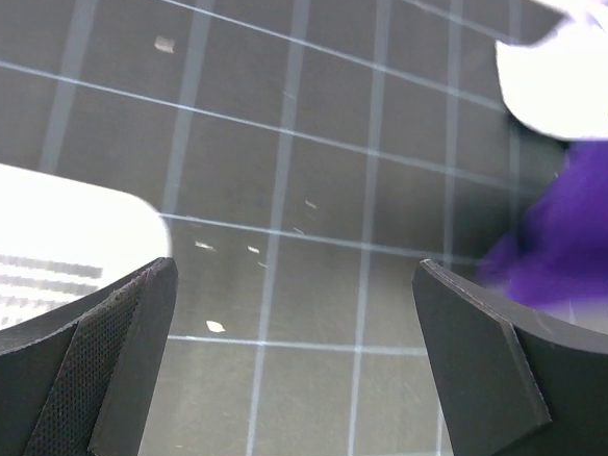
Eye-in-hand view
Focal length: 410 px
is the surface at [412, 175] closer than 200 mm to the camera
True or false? False
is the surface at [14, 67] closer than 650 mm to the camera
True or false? True
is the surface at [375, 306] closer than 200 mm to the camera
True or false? False
